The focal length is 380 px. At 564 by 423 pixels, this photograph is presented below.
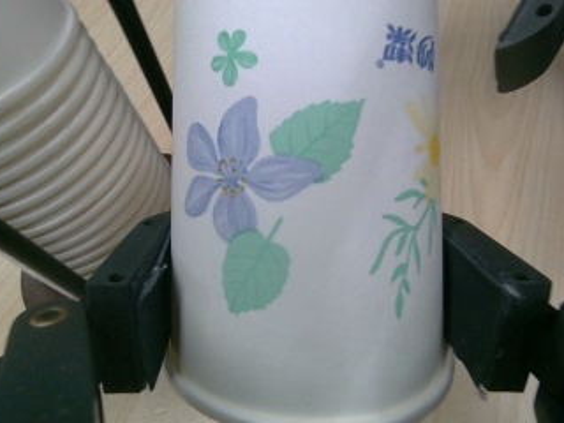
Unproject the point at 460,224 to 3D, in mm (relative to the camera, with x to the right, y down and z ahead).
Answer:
(37, 3, 82)

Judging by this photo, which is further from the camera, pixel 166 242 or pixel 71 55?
pixel 71 55

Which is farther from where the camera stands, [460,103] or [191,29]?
[460,103]

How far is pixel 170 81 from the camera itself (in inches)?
10.70

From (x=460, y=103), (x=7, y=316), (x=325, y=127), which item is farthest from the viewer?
(x=460, y=103)

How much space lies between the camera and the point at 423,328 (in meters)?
0.061

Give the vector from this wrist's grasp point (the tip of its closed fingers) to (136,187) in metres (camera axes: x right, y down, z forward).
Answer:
(-0.056, -0.016, 0.020)

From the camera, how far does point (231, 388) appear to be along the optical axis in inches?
2.25

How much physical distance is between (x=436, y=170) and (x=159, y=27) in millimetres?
322

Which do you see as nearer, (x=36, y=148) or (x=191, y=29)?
(x=191, y=29)

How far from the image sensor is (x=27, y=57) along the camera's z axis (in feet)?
0.291

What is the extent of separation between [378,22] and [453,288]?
0.049 metres

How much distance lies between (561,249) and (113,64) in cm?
31.1

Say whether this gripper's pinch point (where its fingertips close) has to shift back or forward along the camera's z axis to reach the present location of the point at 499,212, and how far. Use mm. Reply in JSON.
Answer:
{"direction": "forward", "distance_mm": 67}

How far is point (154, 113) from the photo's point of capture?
25.4cm

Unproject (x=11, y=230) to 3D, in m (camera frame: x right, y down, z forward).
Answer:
(-0.071, 0.005, 0.097)

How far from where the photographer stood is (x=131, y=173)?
0.130 metres

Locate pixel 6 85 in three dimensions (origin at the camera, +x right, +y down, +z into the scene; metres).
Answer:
(-0.065, -0.030, 0.086)

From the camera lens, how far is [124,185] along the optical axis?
0.128 meters

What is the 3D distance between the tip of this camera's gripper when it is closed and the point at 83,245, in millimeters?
72

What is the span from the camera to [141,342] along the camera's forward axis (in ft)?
0.194

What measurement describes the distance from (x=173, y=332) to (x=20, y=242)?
6.2 centimetres

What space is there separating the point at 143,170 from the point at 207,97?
87 mm

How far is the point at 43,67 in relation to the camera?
0.092 meters

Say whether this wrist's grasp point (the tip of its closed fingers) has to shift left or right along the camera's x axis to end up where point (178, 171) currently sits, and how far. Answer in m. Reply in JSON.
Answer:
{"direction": "left", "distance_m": 0.021}

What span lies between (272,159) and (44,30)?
0.262ft

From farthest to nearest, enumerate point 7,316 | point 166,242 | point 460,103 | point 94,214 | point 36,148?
1. point 460,103
2. point 7,316
3. point 94,214
4. point 36,148
5. point 166,242
